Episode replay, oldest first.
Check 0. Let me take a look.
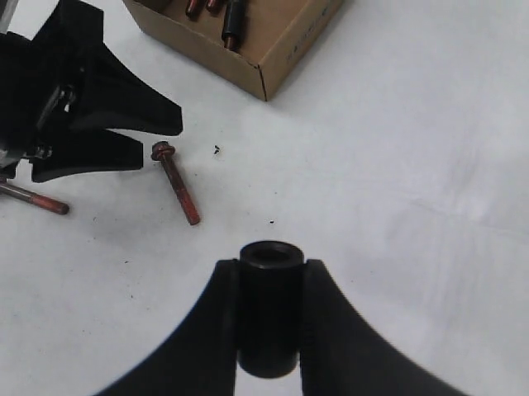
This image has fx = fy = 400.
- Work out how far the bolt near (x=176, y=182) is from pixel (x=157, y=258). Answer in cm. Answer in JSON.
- {"result_cm": 6.3}
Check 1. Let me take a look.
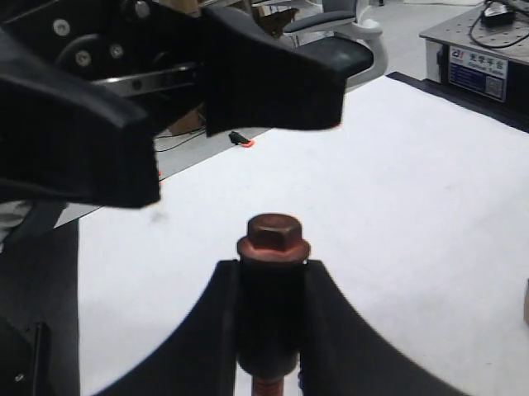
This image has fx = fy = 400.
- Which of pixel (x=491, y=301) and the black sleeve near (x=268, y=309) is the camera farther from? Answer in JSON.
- {"result": "pixel (x=491, y=301)"}
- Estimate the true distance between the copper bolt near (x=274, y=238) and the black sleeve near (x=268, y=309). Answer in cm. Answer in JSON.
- {"result_cm": 1.9}
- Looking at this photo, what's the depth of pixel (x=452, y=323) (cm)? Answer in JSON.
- {"result_cm": 35.7}
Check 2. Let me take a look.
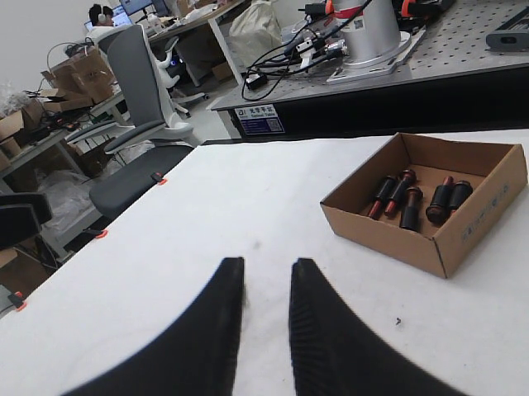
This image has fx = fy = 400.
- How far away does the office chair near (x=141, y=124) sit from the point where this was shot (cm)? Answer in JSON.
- {"result_cm": 182.7}
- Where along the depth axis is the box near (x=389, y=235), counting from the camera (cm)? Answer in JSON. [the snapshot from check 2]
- {"result_cm": 40.4}
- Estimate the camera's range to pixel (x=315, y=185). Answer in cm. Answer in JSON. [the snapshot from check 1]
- {"result_cm": 55.9}
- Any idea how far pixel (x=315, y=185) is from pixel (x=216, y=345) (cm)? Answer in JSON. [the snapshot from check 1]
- {"result_cm": 49.1}
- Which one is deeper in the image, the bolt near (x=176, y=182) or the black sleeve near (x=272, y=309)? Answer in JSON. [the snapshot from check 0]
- {"result": "bolt"}
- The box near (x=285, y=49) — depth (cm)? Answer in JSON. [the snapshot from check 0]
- {"result_cm": 32.4}
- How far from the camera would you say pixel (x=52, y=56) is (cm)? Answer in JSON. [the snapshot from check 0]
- {"result_cm": 20.2}
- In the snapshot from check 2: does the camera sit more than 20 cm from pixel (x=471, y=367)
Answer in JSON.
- {"result": true}
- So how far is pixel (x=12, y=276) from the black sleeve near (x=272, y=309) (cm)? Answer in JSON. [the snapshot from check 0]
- {"result_cm": 30.8}
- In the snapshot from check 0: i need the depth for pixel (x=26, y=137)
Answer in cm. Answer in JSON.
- {"result_cm": 21.6}
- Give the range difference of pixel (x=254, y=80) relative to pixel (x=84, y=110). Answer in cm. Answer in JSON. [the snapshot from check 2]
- {"result_cm": -155.8}
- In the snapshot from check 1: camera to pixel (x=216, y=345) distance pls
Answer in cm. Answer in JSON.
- {"result_cm": 7.4}
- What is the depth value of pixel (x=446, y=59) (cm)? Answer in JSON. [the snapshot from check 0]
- {"result_cm": 35.3}
